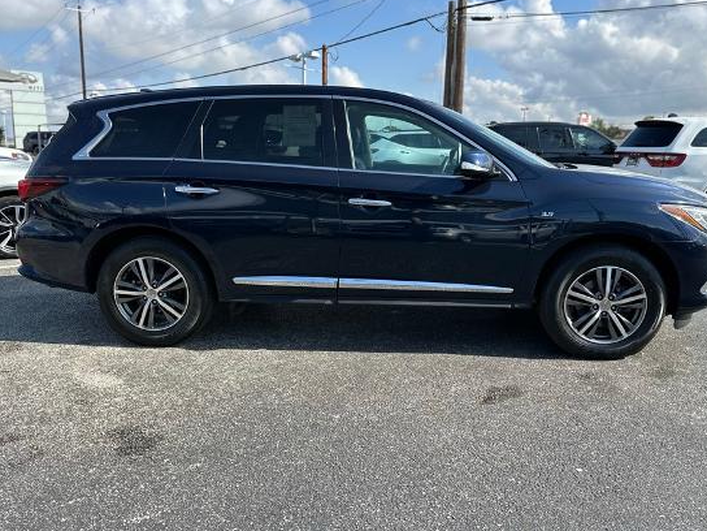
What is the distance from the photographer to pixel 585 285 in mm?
4099

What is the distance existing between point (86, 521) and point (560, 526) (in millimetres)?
1909

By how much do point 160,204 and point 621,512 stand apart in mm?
3286

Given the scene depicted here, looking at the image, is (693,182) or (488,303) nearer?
(488,303)

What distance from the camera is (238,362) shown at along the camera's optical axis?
13.7 ft

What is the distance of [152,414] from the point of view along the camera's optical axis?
11.2 ft

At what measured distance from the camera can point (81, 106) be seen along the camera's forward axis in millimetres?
4497

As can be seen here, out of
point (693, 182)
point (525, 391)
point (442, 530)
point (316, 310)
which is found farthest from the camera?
point (693, 182)

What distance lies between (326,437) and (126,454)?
97 centimetres

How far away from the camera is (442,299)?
13.6 feet

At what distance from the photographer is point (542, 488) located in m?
2.71

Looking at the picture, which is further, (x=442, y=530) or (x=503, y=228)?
(x=503, y=228)

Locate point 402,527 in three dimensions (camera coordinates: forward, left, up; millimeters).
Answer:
(2459, -195, -1045)

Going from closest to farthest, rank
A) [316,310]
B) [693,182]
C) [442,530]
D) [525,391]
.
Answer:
[442,530], [525,391], [316,310], [693,182]

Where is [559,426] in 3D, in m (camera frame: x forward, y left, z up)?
(3.26, -1.10, -0.86)

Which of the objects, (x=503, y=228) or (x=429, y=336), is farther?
(x=429, y=336)

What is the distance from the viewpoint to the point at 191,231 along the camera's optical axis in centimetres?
422

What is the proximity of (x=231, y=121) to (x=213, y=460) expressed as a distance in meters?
2.34

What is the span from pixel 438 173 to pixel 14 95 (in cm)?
5997

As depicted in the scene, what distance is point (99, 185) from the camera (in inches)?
169

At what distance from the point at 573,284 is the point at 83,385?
3211 millimetres

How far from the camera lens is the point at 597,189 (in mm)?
3949

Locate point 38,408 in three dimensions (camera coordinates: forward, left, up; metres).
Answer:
(3.52, 1.78, -0.80)
